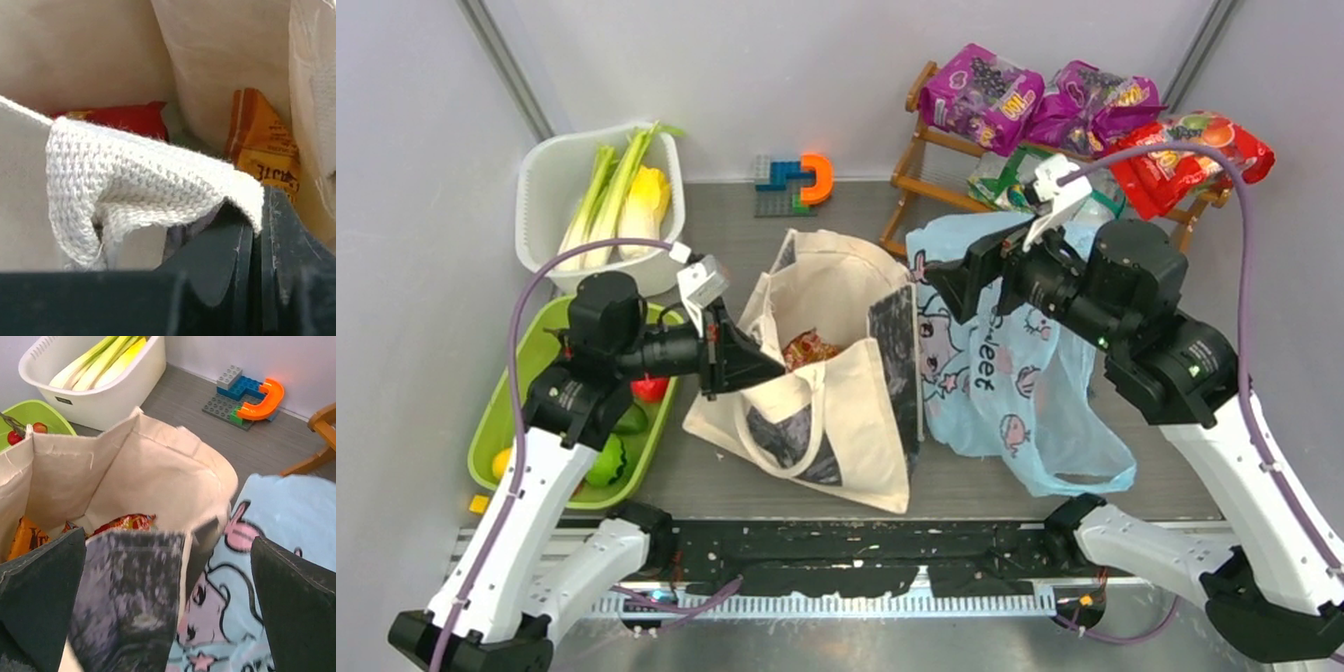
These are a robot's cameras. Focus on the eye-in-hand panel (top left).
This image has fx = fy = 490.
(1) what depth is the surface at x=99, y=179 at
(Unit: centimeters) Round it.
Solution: 10 cm.
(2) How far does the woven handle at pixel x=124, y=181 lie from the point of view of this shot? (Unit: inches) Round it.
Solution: 4 in.
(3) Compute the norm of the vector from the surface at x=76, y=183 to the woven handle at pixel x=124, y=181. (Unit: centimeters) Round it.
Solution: 1 cm.
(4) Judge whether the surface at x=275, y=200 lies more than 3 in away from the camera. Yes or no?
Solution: Yes.
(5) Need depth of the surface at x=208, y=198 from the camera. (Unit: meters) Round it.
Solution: 0.10 m.
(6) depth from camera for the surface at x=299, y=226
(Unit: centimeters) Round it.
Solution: 10 cm.
